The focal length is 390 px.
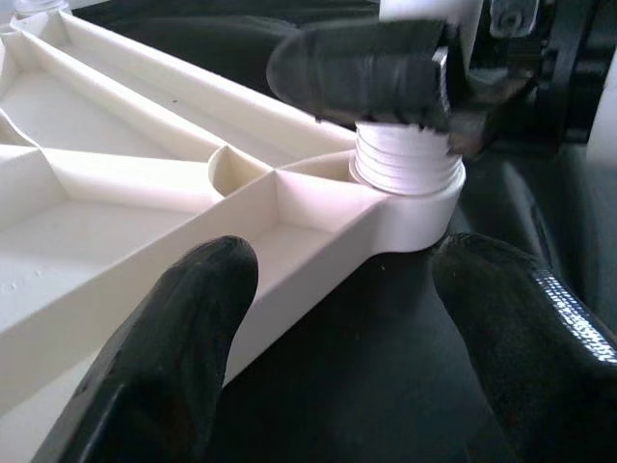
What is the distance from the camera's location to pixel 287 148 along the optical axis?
0.198 meters

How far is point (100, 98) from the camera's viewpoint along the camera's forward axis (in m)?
0.238

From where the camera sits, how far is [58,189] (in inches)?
6.83

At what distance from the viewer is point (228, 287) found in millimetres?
79

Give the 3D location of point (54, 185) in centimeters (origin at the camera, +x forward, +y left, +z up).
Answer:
(17.2, 11.3, 1.9)

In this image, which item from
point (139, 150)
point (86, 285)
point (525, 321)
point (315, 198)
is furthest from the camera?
point (139, 150)

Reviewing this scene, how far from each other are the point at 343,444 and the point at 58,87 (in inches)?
11.50

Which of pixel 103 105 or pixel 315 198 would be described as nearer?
pixel 315 198

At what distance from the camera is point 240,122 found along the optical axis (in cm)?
21.8

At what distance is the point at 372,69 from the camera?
8.6 centimetres

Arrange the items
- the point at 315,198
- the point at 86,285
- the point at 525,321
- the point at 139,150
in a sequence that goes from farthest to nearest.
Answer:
the point at 139,150 → the point at 315,198 → the point at 86,285 → the point at 525,321

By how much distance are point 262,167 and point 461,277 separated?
0.086 metres

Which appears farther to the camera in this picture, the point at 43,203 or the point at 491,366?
the point at 43,203

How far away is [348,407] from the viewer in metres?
0.118

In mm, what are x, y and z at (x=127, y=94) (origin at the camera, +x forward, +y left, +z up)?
(210, 99, 73)

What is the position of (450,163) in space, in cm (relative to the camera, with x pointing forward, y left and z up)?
(12.7, -4.5, 2.1)

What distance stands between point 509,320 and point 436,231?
87 millimetres

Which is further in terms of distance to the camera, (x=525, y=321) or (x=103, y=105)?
(x=103, y=105)

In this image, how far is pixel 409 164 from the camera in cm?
12.4

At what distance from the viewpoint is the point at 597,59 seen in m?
0.100

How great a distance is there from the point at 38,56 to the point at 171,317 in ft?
1.003

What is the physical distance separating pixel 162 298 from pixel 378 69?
0.209 feet

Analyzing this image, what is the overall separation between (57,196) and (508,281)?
7.21 inches
